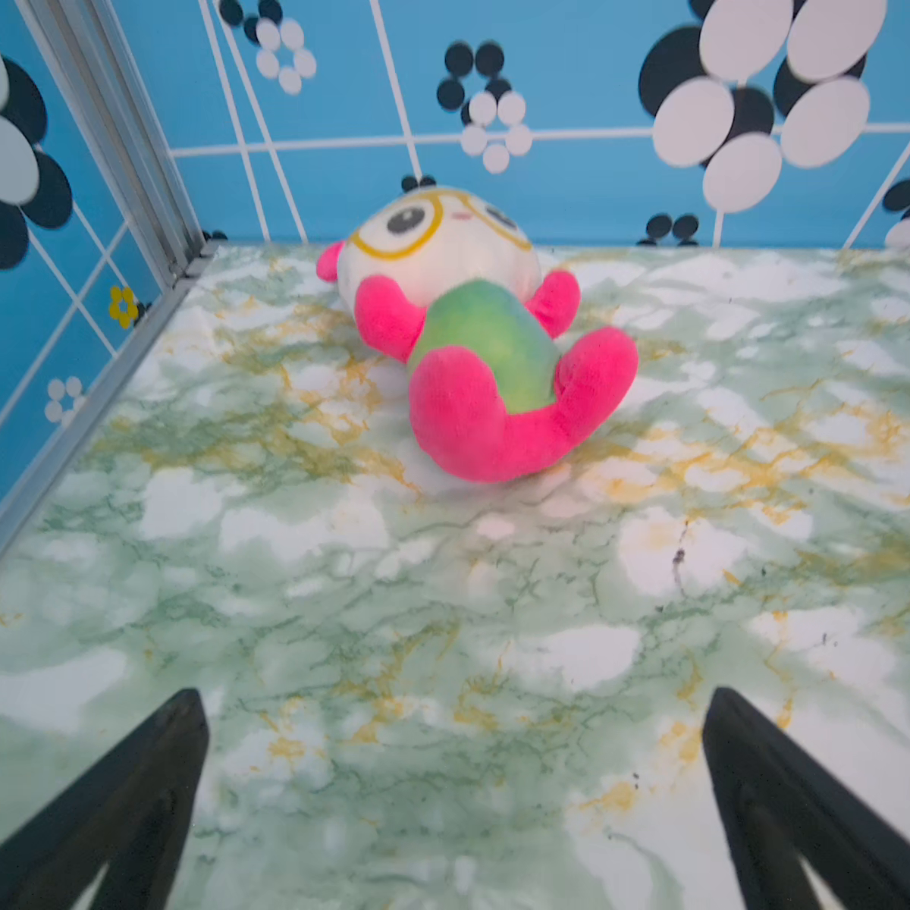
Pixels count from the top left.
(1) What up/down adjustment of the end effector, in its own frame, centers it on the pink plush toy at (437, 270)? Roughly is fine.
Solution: up: 36 mm
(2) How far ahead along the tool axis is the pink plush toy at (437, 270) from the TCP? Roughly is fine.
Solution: approximately 204 mm
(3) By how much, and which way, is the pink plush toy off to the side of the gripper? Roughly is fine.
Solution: left: 4 mm
